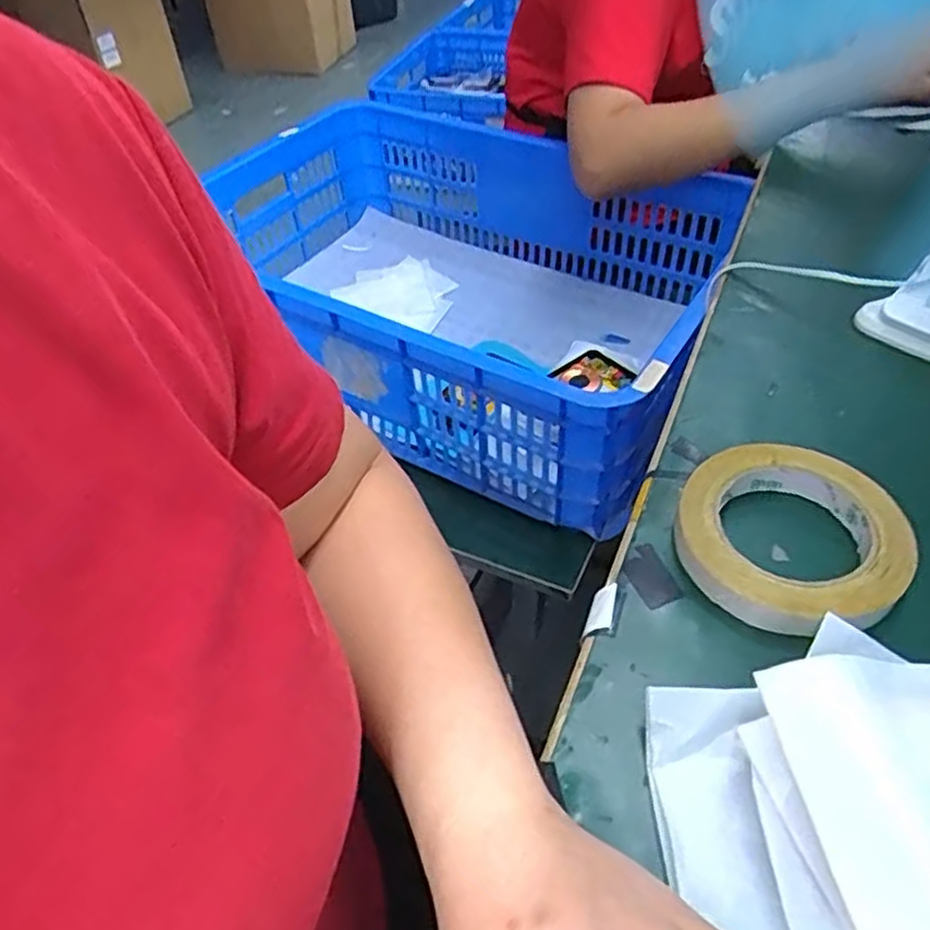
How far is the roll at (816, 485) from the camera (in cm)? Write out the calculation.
Edges: (673, 542), (918, 542)
True span ~ 13.0 cm
Span in pixels = 918 - 673 = 245 px
Focal length ~ 730 px
Distance from the camera = focal length * true span / span in pixels = 730 * 13.0 / 245 = 38.7 cm
